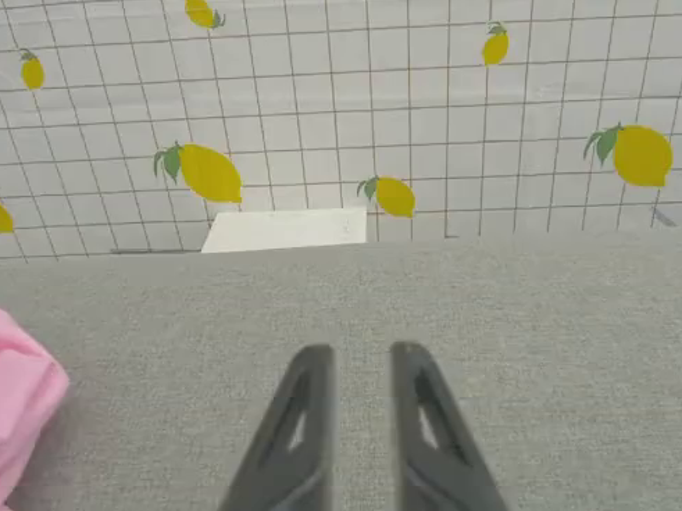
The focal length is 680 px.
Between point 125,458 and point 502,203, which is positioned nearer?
point 125,458

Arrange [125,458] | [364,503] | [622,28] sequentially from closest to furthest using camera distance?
[364,503], [125,458], [622,28]

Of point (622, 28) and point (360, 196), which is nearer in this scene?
point (622, 28)

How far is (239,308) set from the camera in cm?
38.9

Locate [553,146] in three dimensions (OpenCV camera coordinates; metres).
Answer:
(0.277, -0.143, 0.908)

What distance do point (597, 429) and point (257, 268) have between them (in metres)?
0.23

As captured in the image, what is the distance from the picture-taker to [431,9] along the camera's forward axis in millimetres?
828

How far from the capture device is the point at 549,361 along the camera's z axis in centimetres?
32.4

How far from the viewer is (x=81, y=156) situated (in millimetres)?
938

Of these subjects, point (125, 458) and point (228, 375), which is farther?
point (228, 375)

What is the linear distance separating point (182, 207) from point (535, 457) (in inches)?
30.71

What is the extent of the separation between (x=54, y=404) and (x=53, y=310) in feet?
0.47

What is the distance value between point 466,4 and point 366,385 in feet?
2.08

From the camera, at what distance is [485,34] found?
2.758 ft

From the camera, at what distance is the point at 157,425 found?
30.7 centimetres

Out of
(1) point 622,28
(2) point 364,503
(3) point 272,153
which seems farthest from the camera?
(3) point 272,153

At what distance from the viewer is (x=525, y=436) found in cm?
28.3

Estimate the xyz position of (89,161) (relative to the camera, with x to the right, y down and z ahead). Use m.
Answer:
(-0.345, -0.129, 0.942)

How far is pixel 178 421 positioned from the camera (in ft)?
1.01

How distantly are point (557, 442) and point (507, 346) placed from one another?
66 mm

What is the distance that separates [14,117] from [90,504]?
77.7 centimetres

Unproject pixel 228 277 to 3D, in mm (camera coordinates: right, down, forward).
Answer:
(-71, 13, 425)

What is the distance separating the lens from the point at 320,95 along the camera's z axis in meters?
0.89
